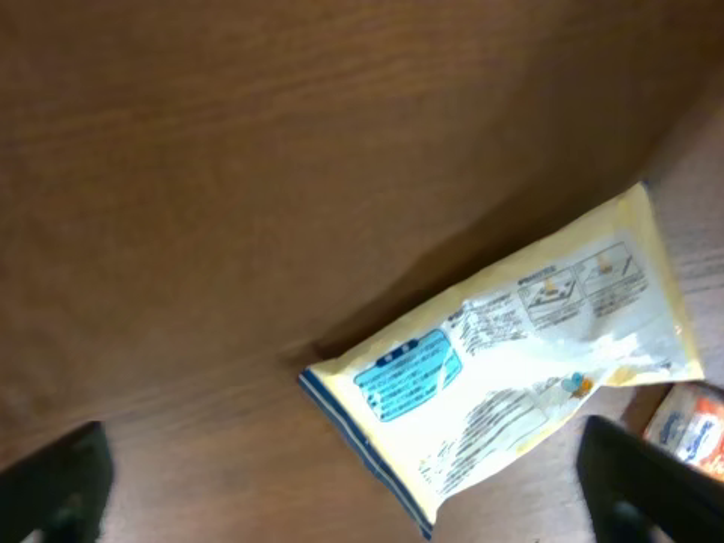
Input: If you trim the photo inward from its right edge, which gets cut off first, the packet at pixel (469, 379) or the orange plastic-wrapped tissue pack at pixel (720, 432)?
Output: the orange plastic-wrapped tissue pack
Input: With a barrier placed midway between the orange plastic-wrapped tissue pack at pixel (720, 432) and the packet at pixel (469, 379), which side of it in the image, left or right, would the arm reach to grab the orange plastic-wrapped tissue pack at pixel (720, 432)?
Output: right
